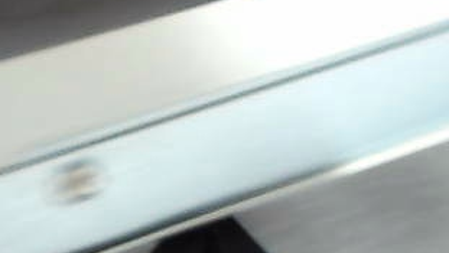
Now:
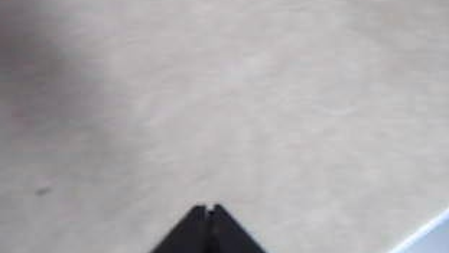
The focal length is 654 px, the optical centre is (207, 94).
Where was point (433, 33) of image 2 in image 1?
out of view
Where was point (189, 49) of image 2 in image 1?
out of view
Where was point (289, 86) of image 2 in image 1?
out of view
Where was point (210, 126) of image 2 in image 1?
out of view
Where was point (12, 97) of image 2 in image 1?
out of view
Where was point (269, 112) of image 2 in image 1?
out of view
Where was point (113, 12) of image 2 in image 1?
out of view
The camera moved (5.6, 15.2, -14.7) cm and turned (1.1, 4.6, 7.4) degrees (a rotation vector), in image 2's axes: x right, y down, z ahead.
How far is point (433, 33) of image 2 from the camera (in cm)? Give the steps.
In image 1: out of view, so can't triangulate
Depth ≈ 35.2 cm
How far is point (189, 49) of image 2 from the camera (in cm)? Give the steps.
In image 1: out of view, so can't triangulate
Depth ≈ 32.0 cm
